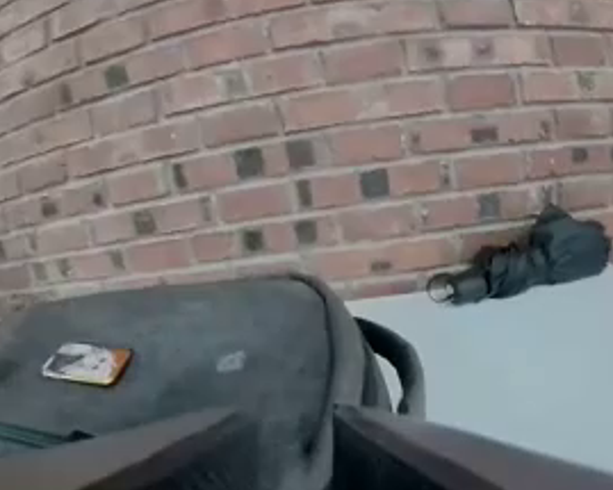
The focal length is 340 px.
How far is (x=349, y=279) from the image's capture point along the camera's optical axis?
21.40 inches

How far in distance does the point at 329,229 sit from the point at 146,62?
1.242 feet

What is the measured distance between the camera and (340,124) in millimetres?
475

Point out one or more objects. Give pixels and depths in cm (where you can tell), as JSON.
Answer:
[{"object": "folded black umbrella", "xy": [529, 263], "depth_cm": 43.3}, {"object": "dark grey backpack", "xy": [176, 349]}, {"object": "carry handle", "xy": [399, 361]}]

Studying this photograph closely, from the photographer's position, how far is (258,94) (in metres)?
0.465

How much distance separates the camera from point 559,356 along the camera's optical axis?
0.330 metres

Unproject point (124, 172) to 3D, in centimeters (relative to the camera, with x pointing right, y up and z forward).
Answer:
(-29.2, 11.7, 50.4)

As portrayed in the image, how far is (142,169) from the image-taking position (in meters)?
0.502

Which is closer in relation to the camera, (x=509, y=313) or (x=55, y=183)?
(x=509, y=313)

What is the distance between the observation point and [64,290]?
22.60 inches

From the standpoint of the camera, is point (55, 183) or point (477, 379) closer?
point (477, 379)

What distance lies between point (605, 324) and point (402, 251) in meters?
0.299

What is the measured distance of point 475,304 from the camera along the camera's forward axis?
0.452m

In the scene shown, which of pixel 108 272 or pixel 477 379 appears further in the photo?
pixel 108 272

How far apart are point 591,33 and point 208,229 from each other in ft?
2.299

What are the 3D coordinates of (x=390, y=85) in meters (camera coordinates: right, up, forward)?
(0.121, 0.226, 0.455)

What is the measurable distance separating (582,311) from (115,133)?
28.50 inches

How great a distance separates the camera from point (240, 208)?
51.6 cm
